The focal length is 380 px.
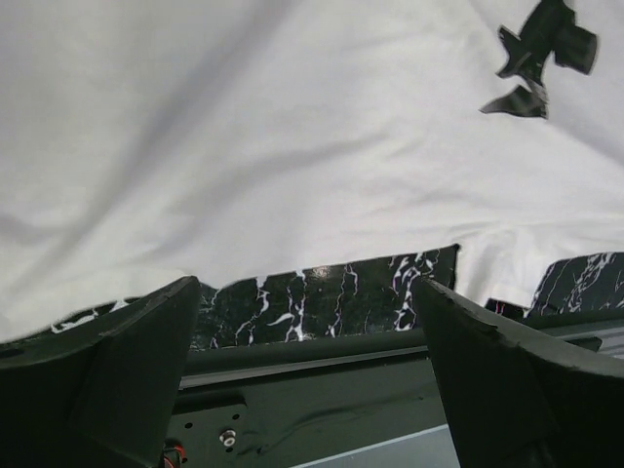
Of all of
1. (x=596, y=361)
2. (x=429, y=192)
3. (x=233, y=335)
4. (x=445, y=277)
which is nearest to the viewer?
(x=596, y=361)

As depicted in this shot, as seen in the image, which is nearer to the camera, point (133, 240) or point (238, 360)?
point (133, 240)

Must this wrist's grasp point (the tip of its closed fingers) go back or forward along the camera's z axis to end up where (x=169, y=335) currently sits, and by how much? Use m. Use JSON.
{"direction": "back", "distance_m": 0.033}

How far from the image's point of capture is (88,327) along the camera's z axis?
9.1 cm

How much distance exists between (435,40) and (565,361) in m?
0.272

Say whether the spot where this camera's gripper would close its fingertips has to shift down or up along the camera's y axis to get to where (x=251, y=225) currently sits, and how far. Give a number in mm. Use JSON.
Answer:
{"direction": "up", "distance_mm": 28}

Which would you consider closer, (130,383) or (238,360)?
(130,383)

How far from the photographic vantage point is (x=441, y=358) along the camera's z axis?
0.124 meters

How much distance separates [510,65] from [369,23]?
14.6 cm

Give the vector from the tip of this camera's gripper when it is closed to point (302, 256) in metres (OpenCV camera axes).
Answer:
(-0.007, -0.004, 0.156)

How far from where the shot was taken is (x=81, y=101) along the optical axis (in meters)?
0.202

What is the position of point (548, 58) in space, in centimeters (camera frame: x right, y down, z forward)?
(21.0, -15.9, 33.5)

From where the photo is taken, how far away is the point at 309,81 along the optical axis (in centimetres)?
25.1

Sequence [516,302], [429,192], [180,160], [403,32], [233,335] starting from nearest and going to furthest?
[180,160], [403,32], [233,335], [429,192], [516,302]

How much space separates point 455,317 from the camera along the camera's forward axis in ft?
0.366

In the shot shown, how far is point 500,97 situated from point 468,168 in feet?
0.214

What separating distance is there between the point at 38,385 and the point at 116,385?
2.6 cm

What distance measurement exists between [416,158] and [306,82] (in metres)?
0.117

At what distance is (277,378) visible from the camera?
34.8cm

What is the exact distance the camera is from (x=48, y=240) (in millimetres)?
221

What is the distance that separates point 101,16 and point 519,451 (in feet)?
0.806

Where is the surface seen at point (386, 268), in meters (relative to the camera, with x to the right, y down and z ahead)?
(0.067, 0.029, 0.351)

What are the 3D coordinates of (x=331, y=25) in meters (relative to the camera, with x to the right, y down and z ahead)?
(0.012, -0.136, 0.243)

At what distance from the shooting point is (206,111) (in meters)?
0.231

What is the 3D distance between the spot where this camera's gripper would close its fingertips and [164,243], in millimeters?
142

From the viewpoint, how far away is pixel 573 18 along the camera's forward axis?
0.329 m

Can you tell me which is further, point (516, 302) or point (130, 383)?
point (516, 302)
